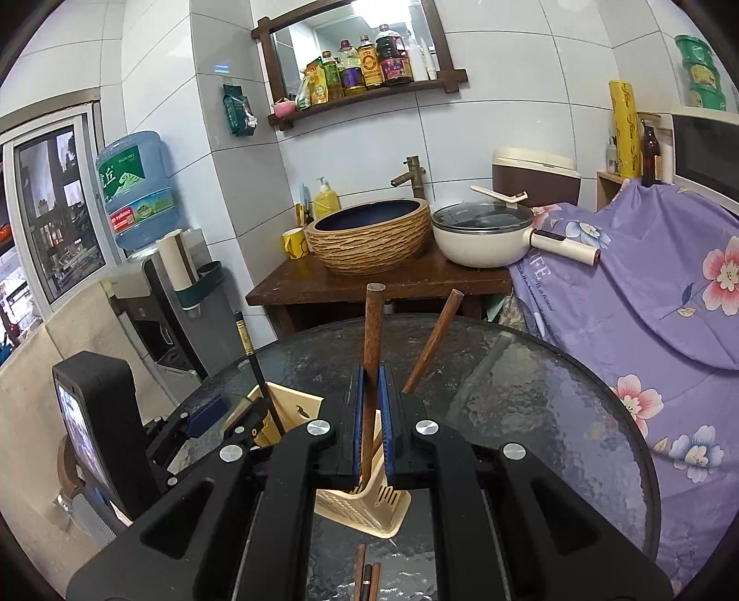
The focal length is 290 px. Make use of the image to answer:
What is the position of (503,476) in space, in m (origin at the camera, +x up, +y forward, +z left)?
(-0.047, 0.058, -0.036)

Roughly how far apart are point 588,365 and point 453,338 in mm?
330

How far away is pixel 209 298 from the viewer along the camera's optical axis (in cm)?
90.2

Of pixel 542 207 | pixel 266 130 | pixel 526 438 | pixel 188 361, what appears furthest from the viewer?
pixel 266 130

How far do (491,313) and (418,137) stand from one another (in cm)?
67.9

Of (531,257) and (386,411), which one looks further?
(531,257)

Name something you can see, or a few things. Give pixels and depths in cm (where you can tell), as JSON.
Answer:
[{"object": "purple floral cloth", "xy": [647, 286]}, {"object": "brown wooden handle", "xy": [373, 332], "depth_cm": 11.9}]

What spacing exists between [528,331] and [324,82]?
40.65 inches

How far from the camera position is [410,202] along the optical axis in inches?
36.05

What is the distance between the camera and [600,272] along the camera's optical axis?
484mm

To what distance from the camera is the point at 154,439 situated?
0.143 m

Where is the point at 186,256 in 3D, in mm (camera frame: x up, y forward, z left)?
(122, 711, 538)

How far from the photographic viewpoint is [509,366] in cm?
40.1

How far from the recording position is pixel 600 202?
0.807 metres

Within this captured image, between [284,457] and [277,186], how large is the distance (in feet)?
3.803

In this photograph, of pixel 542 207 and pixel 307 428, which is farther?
pixel 542 207

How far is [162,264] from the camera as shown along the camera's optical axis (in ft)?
2.284

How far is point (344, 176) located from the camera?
1.063m
